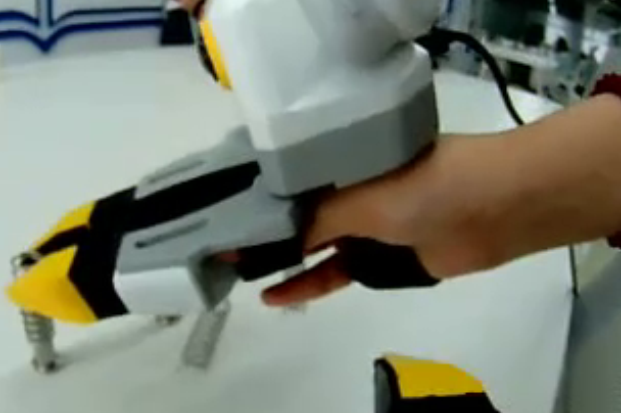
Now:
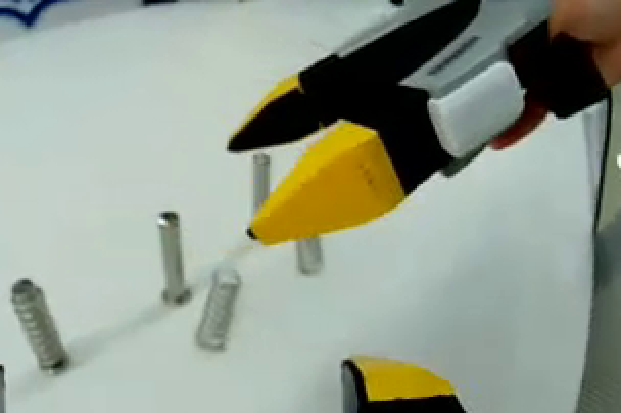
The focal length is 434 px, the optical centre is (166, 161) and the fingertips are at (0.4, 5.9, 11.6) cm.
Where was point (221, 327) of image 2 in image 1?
[207, 349]
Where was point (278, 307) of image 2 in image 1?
[264, 337]
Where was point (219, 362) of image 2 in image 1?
[204, 383]
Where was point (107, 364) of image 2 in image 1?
[96, 373]
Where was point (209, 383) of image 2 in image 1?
[194, 401]
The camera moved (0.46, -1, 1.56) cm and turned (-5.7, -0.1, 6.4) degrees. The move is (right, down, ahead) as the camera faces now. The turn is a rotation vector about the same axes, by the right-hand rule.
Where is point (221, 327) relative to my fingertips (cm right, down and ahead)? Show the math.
Same point in image 1: (207, 349)
Lens distortion: too large to triangulate
Depth ~ 21.6 cm
Right of the camera ~ 2.9 cm
Down from the camera ~ 8.7 cm
Offset = (right, down, depth) - fingertips = (2.9, 8.7, 21.6) - (0.4, 5.9, 11.6) = (2.5, 2.8, 10.0) cm
Is that point where the fingertips would close? no
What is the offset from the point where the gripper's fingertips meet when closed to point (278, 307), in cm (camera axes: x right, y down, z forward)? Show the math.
Same point in image 1: (264, 337)
Lens distortion: too large to triangulate
Depth ~ 23.0 cm
Right of the camera ~ 6.4 cm
Down from the camera ~ 8.2 cm
Offset = (right, down, depth) - fingertips = (6.4, 8.2, 23.0) - (0.4, 5.9, 11.6) = (6.0, 2.3, 11.4) cm
Is that point where the fingertips would close? no
